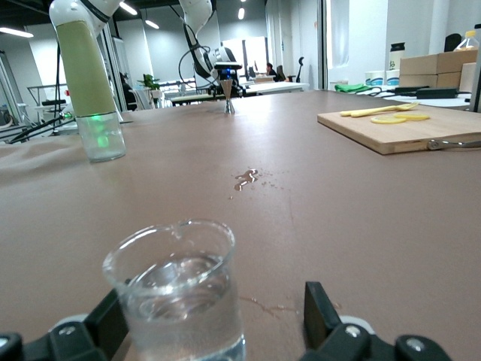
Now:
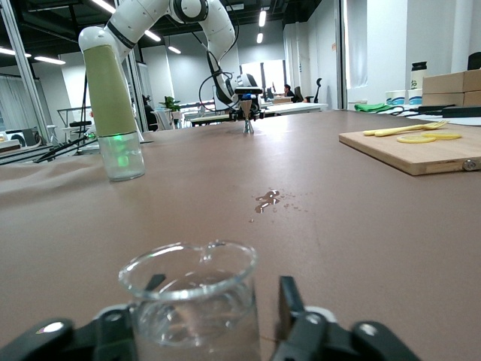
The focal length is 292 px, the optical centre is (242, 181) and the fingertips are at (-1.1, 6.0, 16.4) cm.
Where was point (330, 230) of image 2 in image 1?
[303, 205]
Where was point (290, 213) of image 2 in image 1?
[267, 190]
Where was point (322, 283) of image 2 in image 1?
[293, 252]
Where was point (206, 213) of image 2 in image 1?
[187, 192]
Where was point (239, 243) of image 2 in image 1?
[218, 218]
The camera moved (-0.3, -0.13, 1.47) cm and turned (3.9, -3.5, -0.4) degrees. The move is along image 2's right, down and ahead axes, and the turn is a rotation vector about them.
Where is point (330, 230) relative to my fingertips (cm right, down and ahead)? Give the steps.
Same point in image 1: (303, 205)
Lens distortion: small
Without the rotation = (303, 205) rotated by (-3.9, 3.5, 0.4) degrees = (322, 226)
Disparity in x = 322 - 330 = -8 px, too small to triangulate
Depth: about 24.9 cm
Right of the camera = (x - centre x) * depth / focal length = (330 - 242) * 24.9 / 292 = 7.5 cm
Down from the camera = (y - centre y) * depth / focal length = (230 - 181) * 24.9 / 292 = 4.2 cm
From the fingertips = (right, down, depth) - fingertips = (7.5, 4.2, 24.9) - (-1.1, 6.0, 16.4) = (8.6, -1.8, 8.5) cm
Between the fingers? no
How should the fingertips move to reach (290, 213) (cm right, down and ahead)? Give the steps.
Same point in image 1: (267, 190)
Lens distortion: small
Without the rotation = (267, 190) rotated by (-3.9, 3.5, 0.4) degrees = (285, 210)
Disparity in x = 285 - 290 = -5 px, too small to triangulate
Depth: about 29.5 cm
Right of the camera = (x - centre x) * depth / focal length = (290 - 242) * 29.5 / 292 = 4.8 cm
Down from the camera = (y - centre y) * depth / focal length = (213 - 181) * 29.5 / 292 = 3.2 cm
From the fingertips = (right, down, depth) - fingertips = (4.8, 3.2, 29.5) - (-1.1, 6.0, 16.4) = (5.9, -2.8, 13.1) cm
Between the fingers? no
